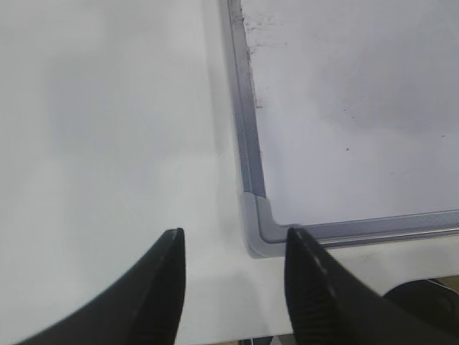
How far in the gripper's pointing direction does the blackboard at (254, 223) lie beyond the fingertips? That'd be 126 mm.
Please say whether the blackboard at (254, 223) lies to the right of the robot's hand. Yes.
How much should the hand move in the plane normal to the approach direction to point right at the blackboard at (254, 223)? Shift 15 mm right and 60 mm down.
